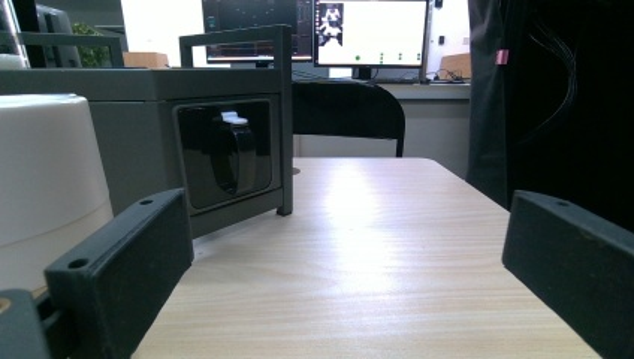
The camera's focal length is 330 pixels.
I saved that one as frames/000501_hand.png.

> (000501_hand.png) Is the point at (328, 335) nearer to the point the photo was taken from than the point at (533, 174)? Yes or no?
yes
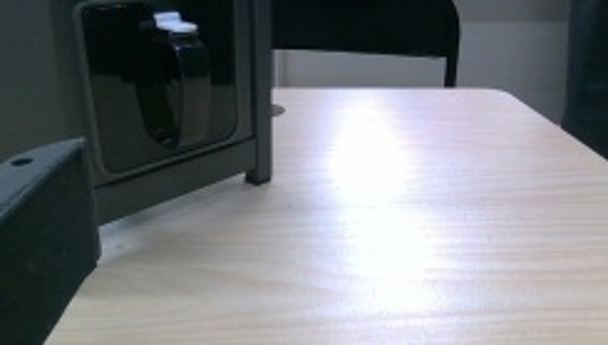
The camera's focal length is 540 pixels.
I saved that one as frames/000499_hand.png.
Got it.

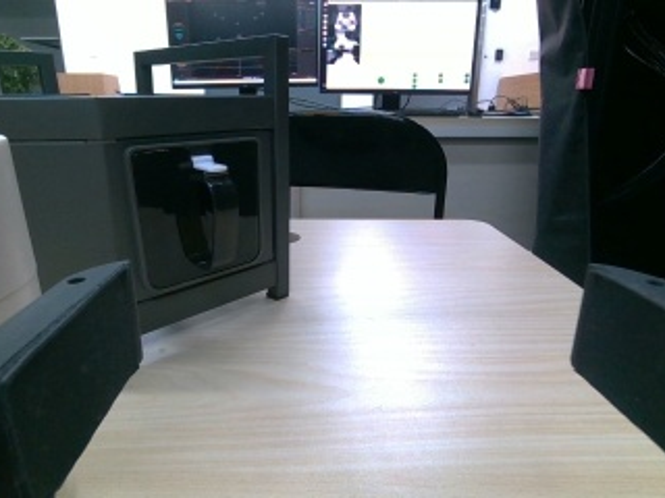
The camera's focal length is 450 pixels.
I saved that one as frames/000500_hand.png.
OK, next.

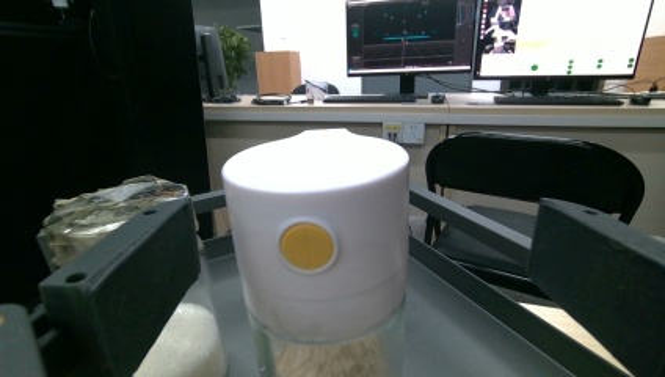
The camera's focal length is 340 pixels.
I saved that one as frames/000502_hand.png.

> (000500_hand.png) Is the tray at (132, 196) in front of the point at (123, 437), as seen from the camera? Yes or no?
no
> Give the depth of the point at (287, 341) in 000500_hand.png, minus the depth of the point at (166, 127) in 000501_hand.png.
40 mm
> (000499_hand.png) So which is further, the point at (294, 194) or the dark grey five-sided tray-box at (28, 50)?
the point at (294, 194)
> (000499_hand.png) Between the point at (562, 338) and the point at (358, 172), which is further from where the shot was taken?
the point at (358, 172)
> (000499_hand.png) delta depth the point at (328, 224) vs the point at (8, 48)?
52 mm
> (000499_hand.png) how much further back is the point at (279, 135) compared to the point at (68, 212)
257 mm
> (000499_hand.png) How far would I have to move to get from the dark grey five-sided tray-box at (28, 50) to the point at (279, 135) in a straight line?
191 mm
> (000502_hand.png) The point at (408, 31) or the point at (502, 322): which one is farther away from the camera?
the point at (408, 31)
